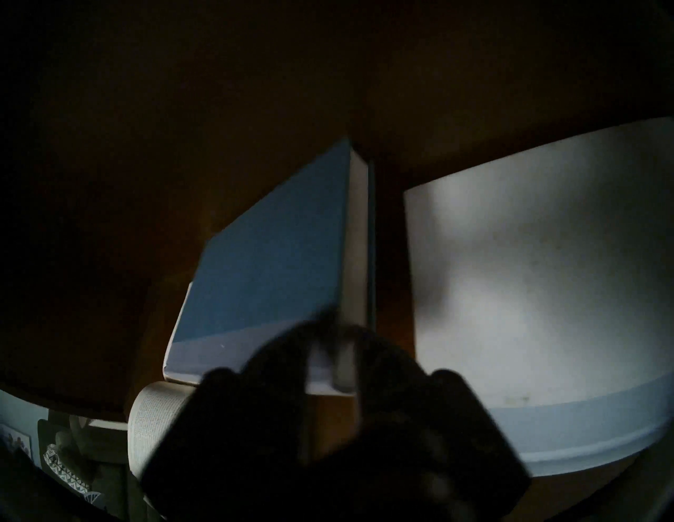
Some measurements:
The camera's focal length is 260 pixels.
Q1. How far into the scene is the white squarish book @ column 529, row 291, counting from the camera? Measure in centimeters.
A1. I'd estimate 13.0 cm.

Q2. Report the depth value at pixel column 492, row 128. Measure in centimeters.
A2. Pixel column 492, row 128 sits about 16.0 cm away.

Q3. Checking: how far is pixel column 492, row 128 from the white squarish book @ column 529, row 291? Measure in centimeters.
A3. About 11.2 cm, straight-line.

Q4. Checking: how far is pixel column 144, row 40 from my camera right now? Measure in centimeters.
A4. It's 11.3 cm away.

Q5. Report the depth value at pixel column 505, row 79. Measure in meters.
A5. It's 0.127 m away.

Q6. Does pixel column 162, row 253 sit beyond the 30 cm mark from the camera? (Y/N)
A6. Y

